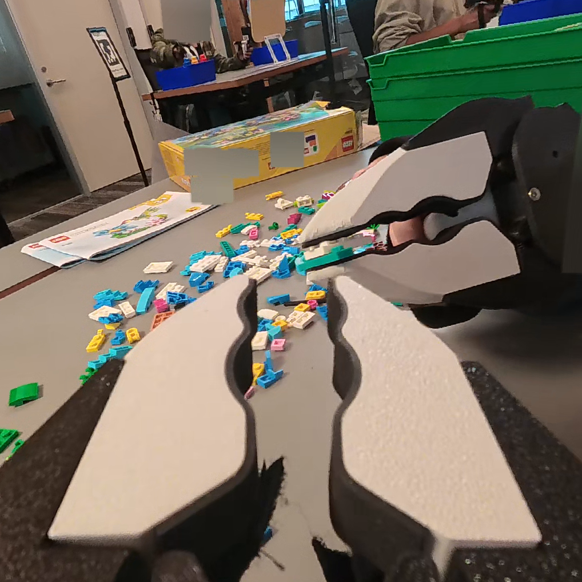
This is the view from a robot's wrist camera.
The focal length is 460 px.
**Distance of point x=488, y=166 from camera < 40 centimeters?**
yes

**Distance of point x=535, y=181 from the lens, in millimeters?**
202

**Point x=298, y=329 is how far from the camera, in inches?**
12.3

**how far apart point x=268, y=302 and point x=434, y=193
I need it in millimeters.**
180

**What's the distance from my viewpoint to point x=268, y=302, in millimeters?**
347

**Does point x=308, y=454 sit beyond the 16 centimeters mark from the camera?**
yes

